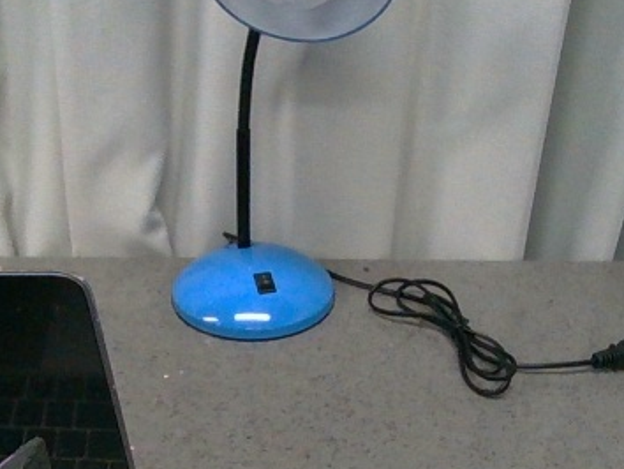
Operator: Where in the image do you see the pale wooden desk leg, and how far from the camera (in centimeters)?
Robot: pale wooden desk leg not visible
Operator: Could you check if the blue lamp seen at (261,291) is closer to the camera than 30 cm?
Robot: no
Operator: How far is point (564,406) from where the picture was taken? Report lengths in centimeters. Round it.
Robot: about 49 cm
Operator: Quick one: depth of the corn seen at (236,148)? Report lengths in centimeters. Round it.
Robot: corn not visible
